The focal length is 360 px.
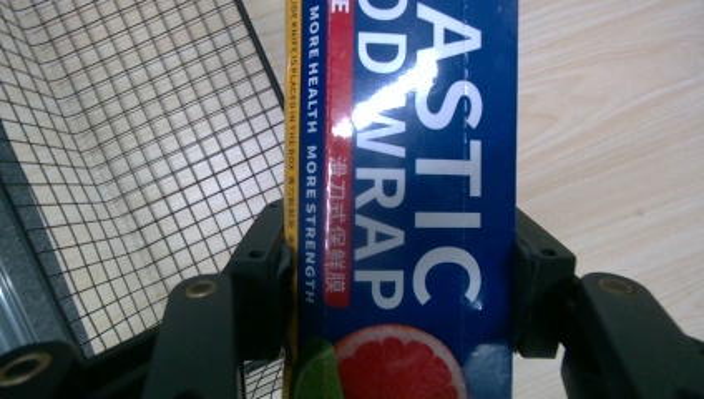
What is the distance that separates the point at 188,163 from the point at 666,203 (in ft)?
1.143

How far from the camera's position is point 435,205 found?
0.255ft

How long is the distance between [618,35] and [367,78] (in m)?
0.281

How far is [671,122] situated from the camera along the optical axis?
26.3 centimetres

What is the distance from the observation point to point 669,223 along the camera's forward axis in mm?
265

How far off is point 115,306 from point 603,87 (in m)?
0.383

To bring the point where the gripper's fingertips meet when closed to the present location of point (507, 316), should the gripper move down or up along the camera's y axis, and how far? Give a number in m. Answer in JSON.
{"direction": "down", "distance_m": 0.019}

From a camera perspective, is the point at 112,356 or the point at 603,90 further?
the point at 603,90

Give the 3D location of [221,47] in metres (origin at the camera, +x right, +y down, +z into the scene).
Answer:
(-0.091, -0.107, 0.251)

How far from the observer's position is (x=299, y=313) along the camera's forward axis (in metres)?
0.079

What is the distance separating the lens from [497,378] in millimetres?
80

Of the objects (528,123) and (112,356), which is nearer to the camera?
(112,356)

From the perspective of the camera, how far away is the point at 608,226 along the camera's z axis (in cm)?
26.4

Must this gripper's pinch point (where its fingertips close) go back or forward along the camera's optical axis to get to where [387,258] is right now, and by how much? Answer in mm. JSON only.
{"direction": "back", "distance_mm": 36}

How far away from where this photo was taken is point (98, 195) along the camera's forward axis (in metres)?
0.248

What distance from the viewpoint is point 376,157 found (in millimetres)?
77

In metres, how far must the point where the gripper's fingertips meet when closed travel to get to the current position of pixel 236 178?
0.169

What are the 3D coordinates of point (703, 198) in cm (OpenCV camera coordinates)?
(25.9, -0.1, 26.5)

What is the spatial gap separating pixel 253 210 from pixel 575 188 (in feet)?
0.768

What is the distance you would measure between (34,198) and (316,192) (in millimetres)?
268

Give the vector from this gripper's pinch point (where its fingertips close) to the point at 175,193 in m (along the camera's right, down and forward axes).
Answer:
(-0.133, -0.012, 0.138)

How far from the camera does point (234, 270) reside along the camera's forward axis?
0.073m

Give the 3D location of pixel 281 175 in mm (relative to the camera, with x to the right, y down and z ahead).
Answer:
(-50, -17, 256)

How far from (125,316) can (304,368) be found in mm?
232
